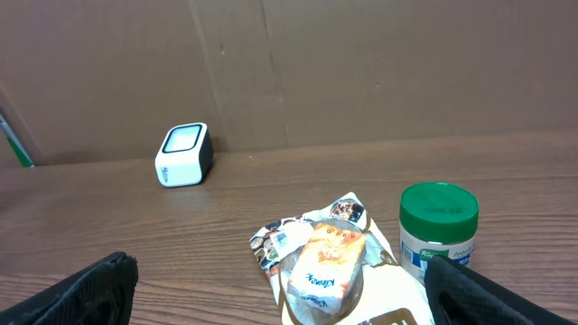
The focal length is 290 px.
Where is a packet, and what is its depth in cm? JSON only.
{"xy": [384, 299], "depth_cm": 24.7}
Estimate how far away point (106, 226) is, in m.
0.487
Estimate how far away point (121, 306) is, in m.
0.087
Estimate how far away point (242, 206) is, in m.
0.471
